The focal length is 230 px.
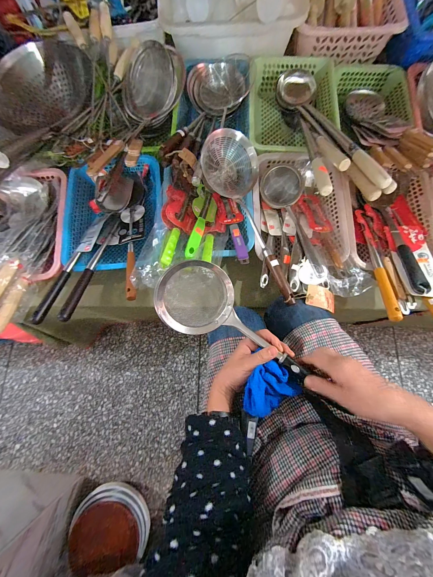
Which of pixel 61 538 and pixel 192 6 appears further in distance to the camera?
pixel 61 538

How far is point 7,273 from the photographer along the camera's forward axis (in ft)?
1.561

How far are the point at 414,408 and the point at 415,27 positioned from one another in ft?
3.186

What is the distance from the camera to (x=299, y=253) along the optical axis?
501 mm

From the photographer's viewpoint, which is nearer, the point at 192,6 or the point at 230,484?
the point at 230,484

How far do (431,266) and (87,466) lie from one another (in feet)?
4.128

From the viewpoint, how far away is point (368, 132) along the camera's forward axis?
60.7 centimetres

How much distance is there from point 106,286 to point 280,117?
73.1 centimetres

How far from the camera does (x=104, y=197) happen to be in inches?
22.62

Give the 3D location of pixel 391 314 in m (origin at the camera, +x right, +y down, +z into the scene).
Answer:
(0.338, 0.050, 0.435)

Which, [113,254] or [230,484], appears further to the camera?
[113,254]

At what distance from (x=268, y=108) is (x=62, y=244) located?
0.726 m

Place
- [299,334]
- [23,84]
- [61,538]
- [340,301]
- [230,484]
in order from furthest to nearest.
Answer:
[61,538] → [23,84] → [340,301] → [299,334] → [230,484]

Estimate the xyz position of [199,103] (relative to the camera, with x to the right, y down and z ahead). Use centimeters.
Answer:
(-4.9, -54.6, 66.4)

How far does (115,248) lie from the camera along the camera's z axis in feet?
2.017

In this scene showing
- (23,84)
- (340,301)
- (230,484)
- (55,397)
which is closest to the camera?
(230,484)

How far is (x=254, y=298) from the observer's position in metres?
0.576

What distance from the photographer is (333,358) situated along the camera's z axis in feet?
1.068

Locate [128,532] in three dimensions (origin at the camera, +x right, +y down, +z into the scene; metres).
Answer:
(-0.301, 0.831, 0.768)

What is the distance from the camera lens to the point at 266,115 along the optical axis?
0.711 metres

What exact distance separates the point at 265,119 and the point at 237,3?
0.274m

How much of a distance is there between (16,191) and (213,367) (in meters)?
0.658

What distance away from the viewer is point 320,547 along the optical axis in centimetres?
20.0
